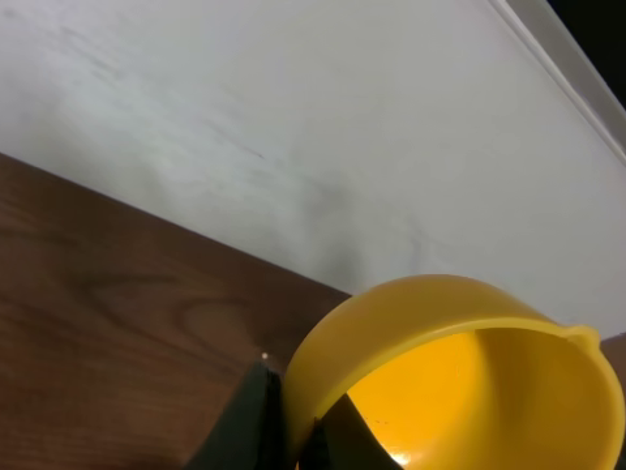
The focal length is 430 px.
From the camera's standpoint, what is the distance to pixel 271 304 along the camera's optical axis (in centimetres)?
51.2

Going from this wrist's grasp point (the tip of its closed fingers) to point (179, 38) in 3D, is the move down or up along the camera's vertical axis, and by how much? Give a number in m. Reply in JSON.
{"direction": "up", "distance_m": 0.176}

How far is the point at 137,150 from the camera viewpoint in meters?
0.377

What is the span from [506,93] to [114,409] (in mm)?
422

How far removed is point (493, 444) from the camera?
104 mm

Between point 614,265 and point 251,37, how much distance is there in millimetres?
611

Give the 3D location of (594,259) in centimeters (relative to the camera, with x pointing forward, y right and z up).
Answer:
(61.0, 39.1, -3.4)

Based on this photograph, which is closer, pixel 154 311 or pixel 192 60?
pixel 192 60

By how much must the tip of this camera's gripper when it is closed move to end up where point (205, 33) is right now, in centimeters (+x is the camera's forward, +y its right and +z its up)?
(20.4, -7.1, 17.9)

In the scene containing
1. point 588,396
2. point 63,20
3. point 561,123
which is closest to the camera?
point 588,396

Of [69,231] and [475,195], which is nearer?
[69,231]

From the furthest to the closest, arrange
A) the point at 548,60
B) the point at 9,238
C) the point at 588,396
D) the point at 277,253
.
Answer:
1. the point at 277,253
2. the point at 548,60
3. the point at 9,238
4. the point at 588,396

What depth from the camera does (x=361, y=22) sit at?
0.308 metres

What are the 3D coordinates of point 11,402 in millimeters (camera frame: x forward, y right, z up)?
(286, -215, -119)

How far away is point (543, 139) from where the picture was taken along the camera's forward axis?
419 mm

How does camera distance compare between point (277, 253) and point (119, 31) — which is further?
point (277, 253)

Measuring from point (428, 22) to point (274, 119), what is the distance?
14.0 centimetres

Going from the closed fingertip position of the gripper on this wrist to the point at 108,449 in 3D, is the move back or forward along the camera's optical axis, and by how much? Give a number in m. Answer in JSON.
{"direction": "forward", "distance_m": 0.221}

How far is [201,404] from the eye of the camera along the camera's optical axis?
15.23 inches

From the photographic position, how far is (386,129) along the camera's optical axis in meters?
0.390

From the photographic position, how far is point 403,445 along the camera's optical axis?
0.109 meters

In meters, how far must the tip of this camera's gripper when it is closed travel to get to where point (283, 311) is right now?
0.431

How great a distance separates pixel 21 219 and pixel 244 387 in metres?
0.365

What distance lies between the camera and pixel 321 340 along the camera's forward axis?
0.266ft

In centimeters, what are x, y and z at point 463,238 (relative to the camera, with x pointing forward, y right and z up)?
(54.2, 18.7, -0.4)

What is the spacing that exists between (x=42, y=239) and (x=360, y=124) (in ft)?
0.976

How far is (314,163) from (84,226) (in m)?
0.228
